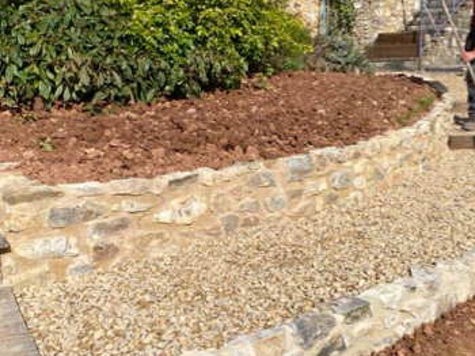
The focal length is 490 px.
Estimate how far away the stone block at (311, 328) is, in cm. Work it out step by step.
Edge pixels: (293, 337), (335, 319)
Physical size ≈ 19.4 cm
Apparent size = √((335 - 293)² + (337 - 319)²) = 46 px
Depth = focal length · physical size / apparent size = 490 · 19.4 / 46 = 206.7 cm
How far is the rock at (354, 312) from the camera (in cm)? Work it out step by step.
Edge pixels: (332, 310), (371, 310)
Physical size ≈ 17.7 cm
Apparent size = 371 - 332 = 39 px
Depth = focal length · physical size / apparent size = 490 · 17.7 / 39 = 222.4 cm
